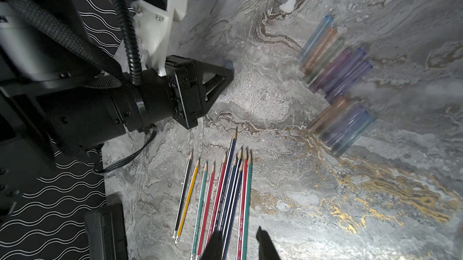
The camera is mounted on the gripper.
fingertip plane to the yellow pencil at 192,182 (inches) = 8
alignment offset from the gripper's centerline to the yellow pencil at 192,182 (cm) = 10 to the left, then 13 down
